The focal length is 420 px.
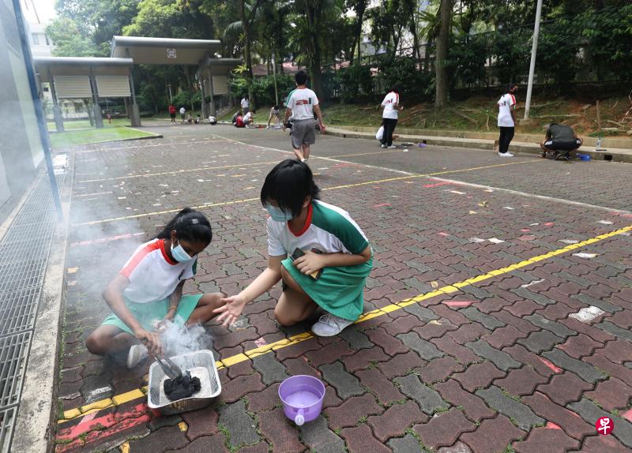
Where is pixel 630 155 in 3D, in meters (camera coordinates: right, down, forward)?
(7.23, -1.65, 9.75)

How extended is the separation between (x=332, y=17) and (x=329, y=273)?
2152 cm

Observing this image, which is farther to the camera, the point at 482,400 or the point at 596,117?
the point at 596,117

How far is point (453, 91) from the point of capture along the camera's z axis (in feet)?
56.2

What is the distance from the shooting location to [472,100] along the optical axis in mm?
16344

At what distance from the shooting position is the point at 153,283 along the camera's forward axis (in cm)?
265

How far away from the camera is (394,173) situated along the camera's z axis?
8711 millimetres

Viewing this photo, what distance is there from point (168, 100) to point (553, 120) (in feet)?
139

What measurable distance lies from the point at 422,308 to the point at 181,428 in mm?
1908

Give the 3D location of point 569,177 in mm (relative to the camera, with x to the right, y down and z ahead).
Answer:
(4770, -912, 7953)

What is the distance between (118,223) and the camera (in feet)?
18.4

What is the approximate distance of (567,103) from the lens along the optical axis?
44.2 feet

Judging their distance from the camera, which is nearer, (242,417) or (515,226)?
(242,417)

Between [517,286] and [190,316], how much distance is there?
105 inches

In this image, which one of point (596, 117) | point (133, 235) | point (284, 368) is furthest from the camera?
point (596, 117)

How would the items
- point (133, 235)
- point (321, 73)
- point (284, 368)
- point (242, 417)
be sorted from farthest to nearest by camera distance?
point (321, 73) > point (133, 235) > point (284, 368) > point (242, 417)

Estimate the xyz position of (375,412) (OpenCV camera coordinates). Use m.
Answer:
(0.31, 0.97, 2.21)

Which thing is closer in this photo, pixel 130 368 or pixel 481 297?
pixel 130 368

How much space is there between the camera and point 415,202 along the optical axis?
6.37m

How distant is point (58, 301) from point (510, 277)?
149 inches

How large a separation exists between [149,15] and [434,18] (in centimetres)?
2892

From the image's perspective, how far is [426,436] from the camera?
2.05 metres

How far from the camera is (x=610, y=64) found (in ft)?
40.0
